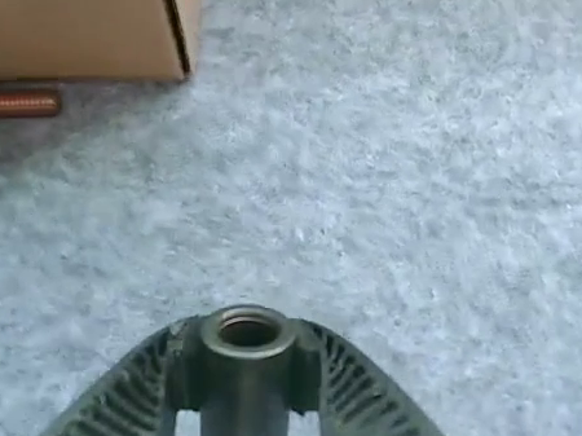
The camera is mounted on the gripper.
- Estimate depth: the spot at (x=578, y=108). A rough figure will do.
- approx. 20 centimetres
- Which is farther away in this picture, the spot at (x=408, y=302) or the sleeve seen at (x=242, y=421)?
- the spot at (x=408, y=302)
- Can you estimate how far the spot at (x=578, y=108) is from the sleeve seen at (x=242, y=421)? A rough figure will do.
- approx. 16 centimetres
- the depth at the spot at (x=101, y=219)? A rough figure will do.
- approx. 18 centimetres
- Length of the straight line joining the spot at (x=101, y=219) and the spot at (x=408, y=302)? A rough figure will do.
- approx. 10 centimetres
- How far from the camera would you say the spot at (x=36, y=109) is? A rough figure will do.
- approx. 19 centimetres
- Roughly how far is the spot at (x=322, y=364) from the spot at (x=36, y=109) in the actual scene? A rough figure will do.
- approx. 14 centimetres
